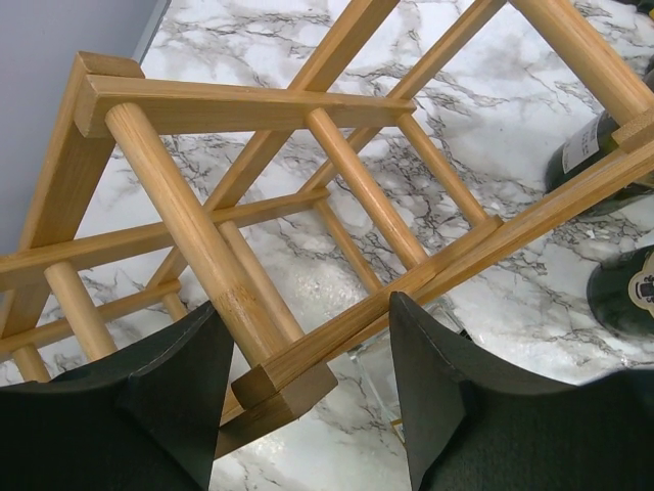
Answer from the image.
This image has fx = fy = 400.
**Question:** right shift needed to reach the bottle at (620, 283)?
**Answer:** yes

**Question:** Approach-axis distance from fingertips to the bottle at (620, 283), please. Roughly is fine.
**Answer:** 9 centimeters

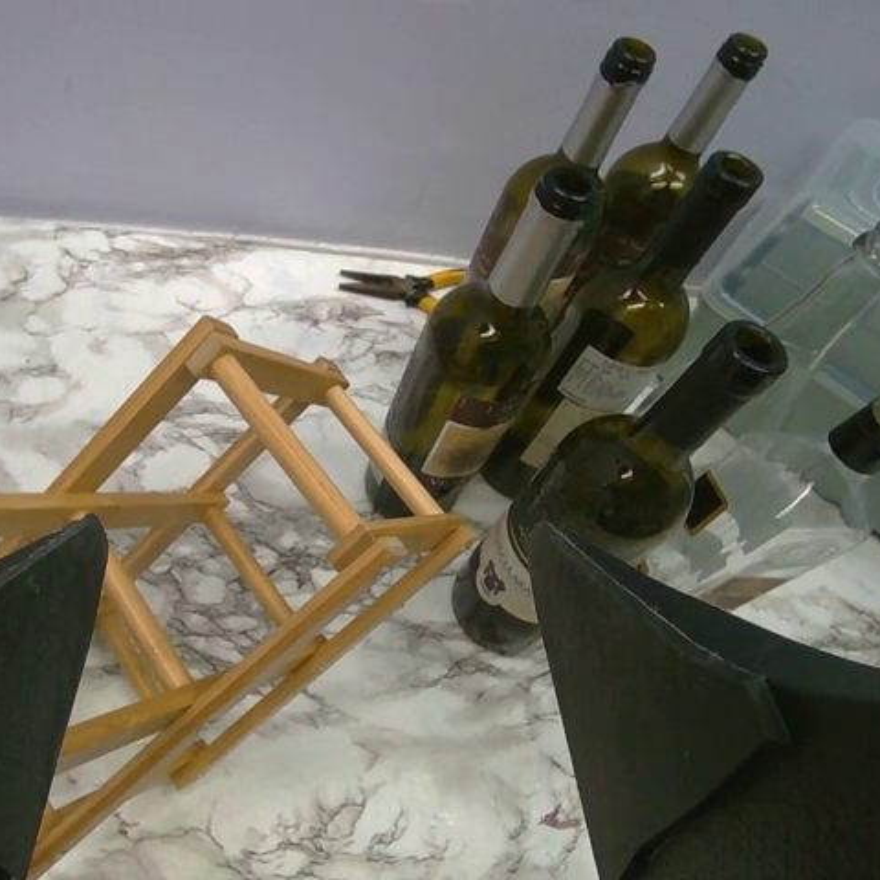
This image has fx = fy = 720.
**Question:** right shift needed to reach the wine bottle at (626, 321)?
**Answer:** yes

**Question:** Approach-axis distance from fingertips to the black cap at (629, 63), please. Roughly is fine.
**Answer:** 35 centimeters

